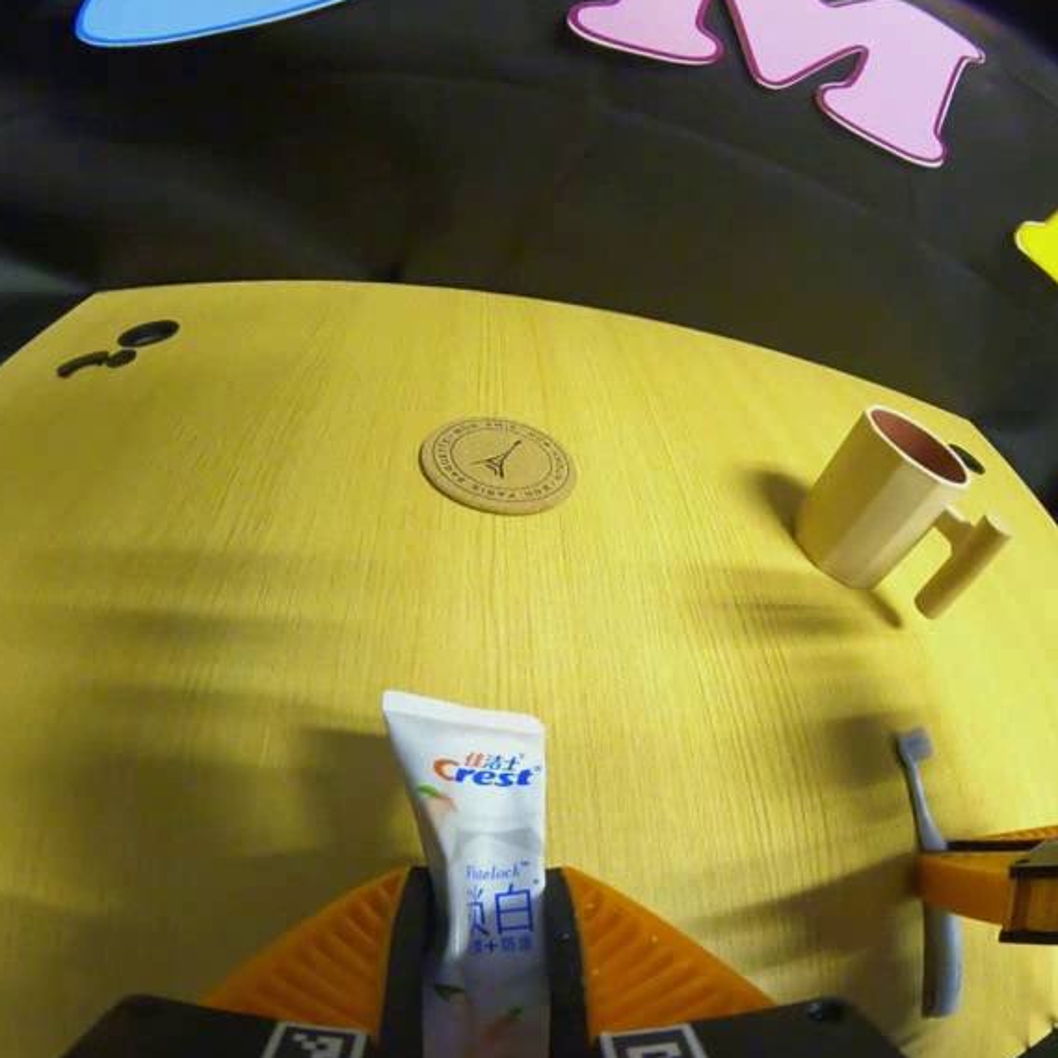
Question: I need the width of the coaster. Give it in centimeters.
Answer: 9.3 cm.

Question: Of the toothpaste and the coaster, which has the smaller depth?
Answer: The toothpaste.

